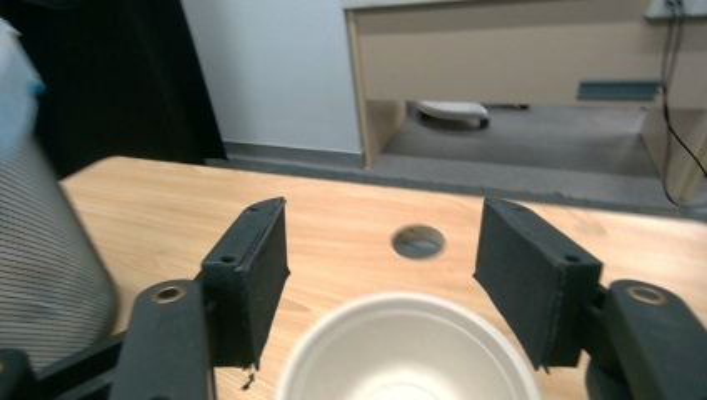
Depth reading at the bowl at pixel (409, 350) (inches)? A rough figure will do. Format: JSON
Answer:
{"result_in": 9}
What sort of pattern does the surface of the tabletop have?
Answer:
Light wood grain
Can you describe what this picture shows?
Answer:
Two black gripper fingers reach over a light wooden table with a pale round bowl on it, with a grey mesh container to the left and a beige desk in the background.
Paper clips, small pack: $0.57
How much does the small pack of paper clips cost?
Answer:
$0.57
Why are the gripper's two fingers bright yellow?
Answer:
The gripper's fingers aren't yellow; they are black.
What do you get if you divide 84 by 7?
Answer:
12
